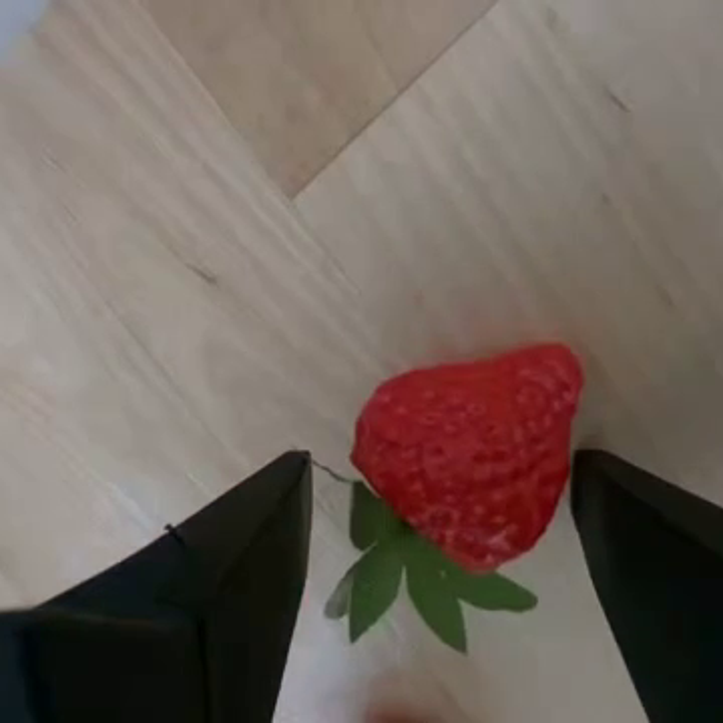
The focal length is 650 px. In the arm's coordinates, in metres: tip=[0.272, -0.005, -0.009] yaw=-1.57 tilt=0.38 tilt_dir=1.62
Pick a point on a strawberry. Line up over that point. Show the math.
Strawberry: pixel (466, 452)
Spot straight below the gripper: (441, 476)
Offset right in the picture: about 0.008 m
Offset up in the picture: about 0.015 m
Picture right, in the arm's axes = (cos(yaw), sin(yaw)) = (cos(-1.57), sin(-1.57)) = (0.001, -1.000)
Picture up, in the arm's axes = (-sin(yaw), cos(yaw)) = (1.000, 0.001)
Move = offset right * picture right + offset up * picture up = 0.008 * (0.001, -1.000) + 0.015 * (1.000, 0.001) = (0.015, -0.008) m
Target = tip + move = (0.272, -0.005) + (0.015, -0.008) = (0.287, -0.013) m
Length of the move = sqrt(0.015^2 + (-0.008)^2) = 0.017 m
Lined up to begin with (within 0.02 m)? 0.017 < 0.02, so yes
